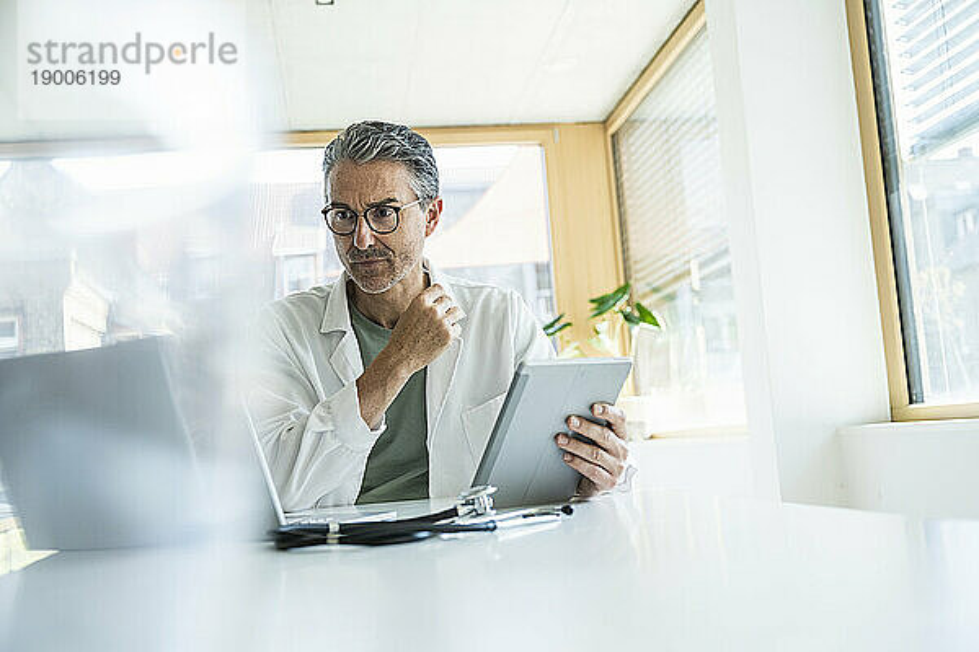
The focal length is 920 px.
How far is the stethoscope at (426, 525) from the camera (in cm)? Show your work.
Edges: (271, 542), (574, 503)
True size ≈ 21.3 cm
Size in pixels = √((574 − 271)² + (542 − 503)²) = 305 px
Distance from the camera = focal length × true size ÷ size in pixels = 920 × 21.3 ÷ 305 = 64.2 cm
